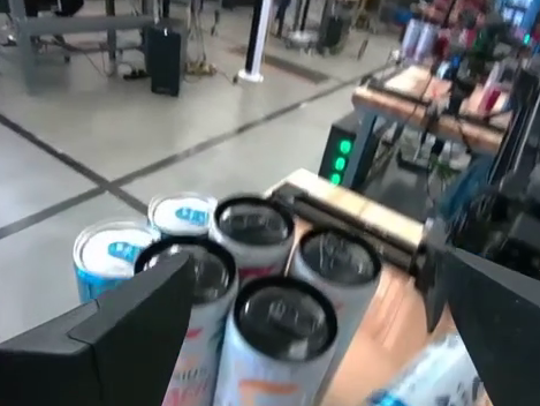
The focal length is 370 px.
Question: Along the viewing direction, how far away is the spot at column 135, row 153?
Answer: That's 259.8 cm.

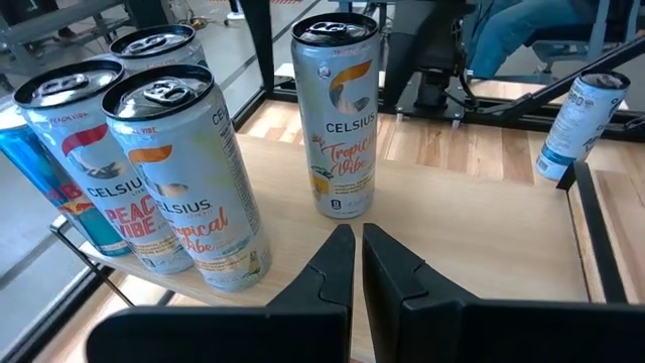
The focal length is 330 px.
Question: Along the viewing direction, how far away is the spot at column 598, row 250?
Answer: That's 21.1 cm.

